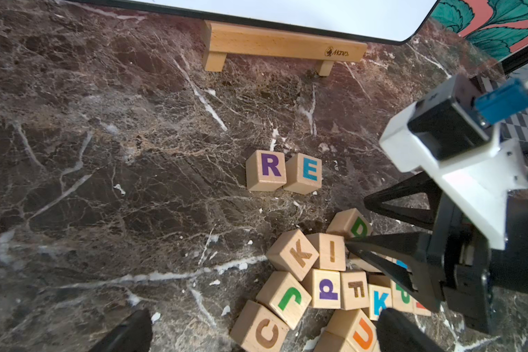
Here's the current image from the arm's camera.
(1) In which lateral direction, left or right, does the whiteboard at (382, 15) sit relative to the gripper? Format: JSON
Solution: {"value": "right"}
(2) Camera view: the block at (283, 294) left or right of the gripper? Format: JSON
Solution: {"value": "right"}
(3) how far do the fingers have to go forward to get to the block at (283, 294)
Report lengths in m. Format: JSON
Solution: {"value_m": 0.067}
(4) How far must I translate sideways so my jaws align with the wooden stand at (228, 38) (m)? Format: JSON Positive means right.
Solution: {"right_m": -0.027}
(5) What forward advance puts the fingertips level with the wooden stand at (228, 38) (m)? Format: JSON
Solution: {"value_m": 0.169}
